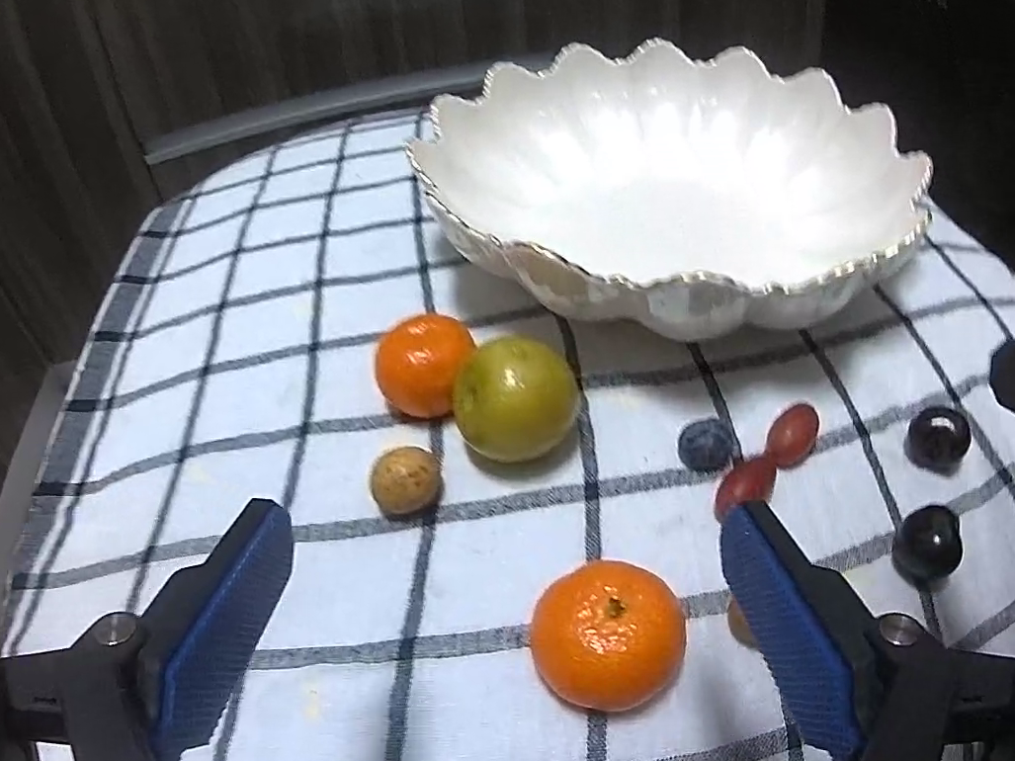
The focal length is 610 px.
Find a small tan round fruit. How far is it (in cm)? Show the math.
Pixel: (405, 478)
Endpoints: (370, 481), (442, 481)
Apparent span = 442 − 370 = 72 px
True span ≈ 2.7 cm
Distance from the camera = focal length × true span ÷ apparent span = 610 × 2.7 ÷ 72 = 22.9 cm
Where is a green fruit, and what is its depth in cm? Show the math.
Pixel: (515, 393)
Endpoints: (516, 336), (516, 462)
Apparent span = 462 − 336 = 126 px
True span ≈ 4.7 cm
Distance from the camera = focal length × true span ÷ apparent span = 610 × 4.7 ÷ 126 = 22.8 cm
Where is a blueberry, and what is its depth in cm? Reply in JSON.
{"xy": [938, 434], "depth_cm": 19.8}
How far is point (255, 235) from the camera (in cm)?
38.2
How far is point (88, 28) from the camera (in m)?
0.572
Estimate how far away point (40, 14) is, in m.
0.533
